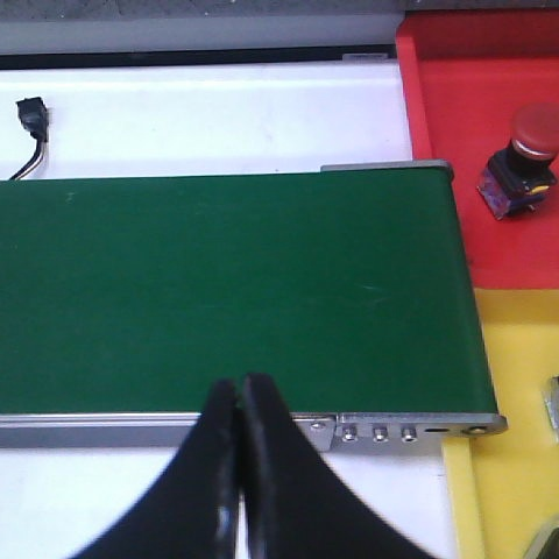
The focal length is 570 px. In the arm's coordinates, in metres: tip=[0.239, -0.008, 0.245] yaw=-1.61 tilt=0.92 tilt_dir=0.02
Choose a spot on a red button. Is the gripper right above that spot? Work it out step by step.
Red button: pixel (543, 127)
Spot straight below the gripper: (285, 536)
Gap right in the picture ≈ 0.166 m
Gap up in the picture ≈ 0.216 m
Picture right, in the arm's axes = (cos(yaw), sin(yaw)) = (cos(-1.61), sin(-1.61)) = (-0.039, -0.999)
Picture up, in the arm's axes = (-sin(yaw), cos(yaw)) = (0.999, -0.039)
Move = gap right × picture right + gap up × picture up = 0.166 × (-0.039, -0.999) + 0.216 × (0.999, -0.039) = (0.209, -0.174) m
Target = tip + move = (0.239, -0.008) + (0.209, -0.174) = (0.448, -0.182) m
Distance to move = √(0.209² + (-0.174)²) = 0.272 m
Lined up (within 0.02 m)? 0.272 ≥ 0.02, so no
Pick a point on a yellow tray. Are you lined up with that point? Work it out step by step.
Yellow tray: pixel (515, 478)
Spot straight below the gripper: (285, 536)
Gap right in the picture ≈ 0.126 m
Gap up in the picture ≈ 0.035 m
Picture right, in the arm's axes = (cos(yaw), sin(yaw)) = (cos(-1.61), sin(-1.61)) = (-0.039, -0.999)
Picture up, in the arm's axes = (-sin(yaw), cos(yaw)) = (0.999, -0.039)
Move = gap right × picture right + gap up × picture up = 0.126 × (-0.039, -0.999) + 0.035 × (0.999, -0.039) = (0.030, -0.127) m
Target = tip + move = (0.239, -0.008) + (0.030, -0.127) = (0.269, -0.135) m
Distance to move = √(0.030² + (-0.127)²) = 0.130 m
Lined up (within 0.02 m)? 0.130 ≥ 0.02, so no
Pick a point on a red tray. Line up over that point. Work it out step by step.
Red tray: pixel (473, 66)
Spot straight below the gripper: (285, 536)
Gap right in the picture ≈ 0.172 m
Gap up in the picture ≈ 0.353 m
Picture right, in the arm's axes = (cos(yaw), sin(yaw)) = (cos(-1.61), sin(-1.61)) = (-0.039, -0.999)
Picture up, in the arm's axes = (-sin(yaw), cos(yaw)) = (0.999, -0.039)
Move = gap right × picture right + gap up × picture up = 0.172 × (-0.039, -0.999) + 0.353 × (0.999, -0.039) = (0.346, -0.186) m
Target = tip + move = (0.239, -0.008) + (0.346, -0.186) = (0.585, -0.194) m
Distance to move = √(0.346² + (-0.186)²) = 0.393 m
Lined up before the move (within 0.02 m)? 0.393 ≥ 0.02, so no
